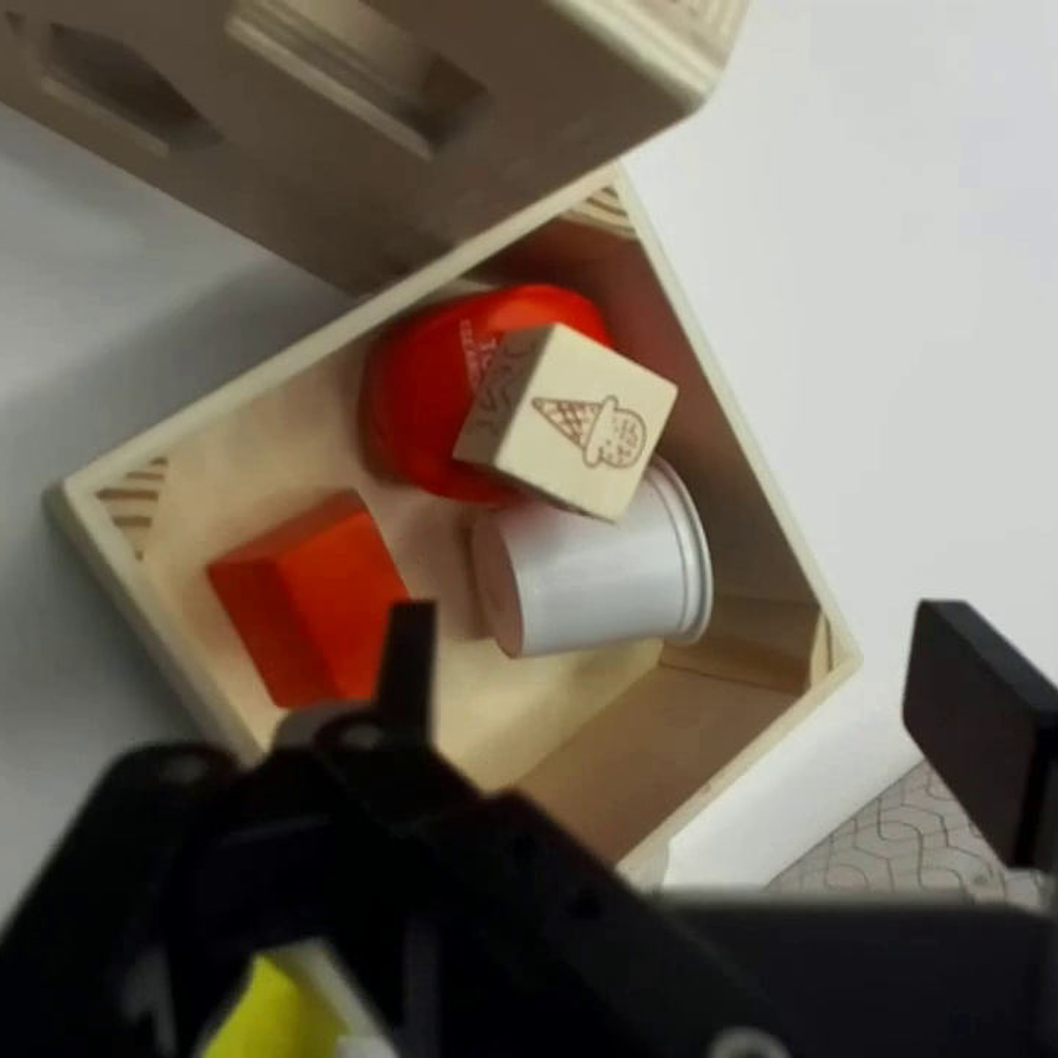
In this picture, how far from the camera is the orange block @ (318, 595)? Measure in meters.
Maybe 0.230 meters.
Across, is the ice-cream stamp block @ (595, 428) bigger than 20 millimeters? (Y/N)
Y
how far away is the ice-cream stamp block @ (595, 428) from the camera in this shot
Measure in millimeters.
About 226 millimeters.
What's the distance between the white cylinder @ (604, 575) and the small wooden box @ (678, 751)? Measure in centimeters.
Estimated: 5.2 centimeters.
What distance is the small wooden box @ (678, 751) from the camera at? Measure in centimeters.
26.8 centimeters from the camera.
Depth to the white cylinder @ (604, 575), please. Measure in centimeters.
Approximately 25.0 centimeters.
